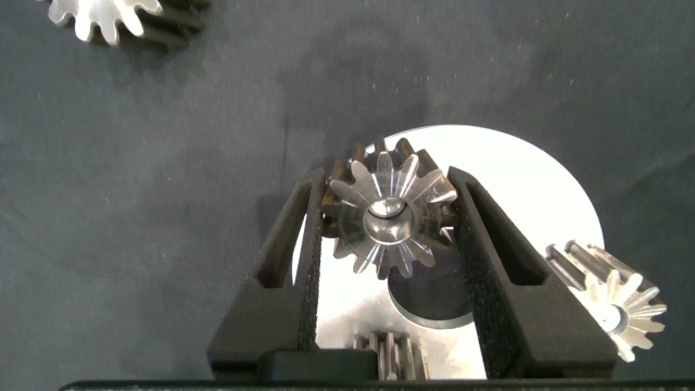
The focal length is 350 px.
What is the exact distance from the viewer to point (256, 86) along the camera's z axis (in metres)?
0.146

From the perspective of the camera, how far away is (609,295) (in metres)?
0.126

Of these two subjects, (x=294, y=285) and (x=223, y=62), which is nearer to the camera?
(x=294, y=285)

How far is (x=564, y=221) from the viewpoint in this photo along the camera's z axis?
146 mm

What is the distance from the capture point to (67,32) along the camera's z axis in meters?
0.146

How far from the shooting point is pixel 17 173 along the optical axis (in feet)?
0.541

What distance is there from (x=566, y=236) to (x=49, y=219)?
9.41 inches

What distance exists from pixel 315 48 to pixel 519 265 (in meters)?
0.109

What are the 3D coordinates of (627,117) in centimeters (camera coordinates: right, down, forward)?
(11.0, -3.1, 14.0)

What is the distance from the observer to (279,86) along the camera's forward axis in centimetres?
14.6

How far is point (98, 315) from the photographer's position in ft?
0.604

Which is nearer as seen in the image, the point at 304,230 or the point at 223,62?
the point at 304,230

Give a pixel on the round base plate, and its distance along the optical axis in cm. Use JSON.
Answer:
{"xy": [521, 186], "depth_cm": 14.4}

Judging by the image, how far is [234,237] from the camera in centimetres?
16.7

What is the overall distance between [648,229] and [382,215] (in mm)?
128

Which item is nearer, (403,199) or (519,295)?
(519,295)

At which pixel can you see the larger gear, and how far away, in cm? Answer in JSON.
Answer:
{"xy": [388, 217], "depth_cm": 10.8}

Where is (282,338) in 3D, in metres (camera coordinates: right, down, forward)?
(-0.013, 0.027, 0.067)

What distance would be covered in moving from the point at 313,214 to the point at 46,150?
5.72 inches
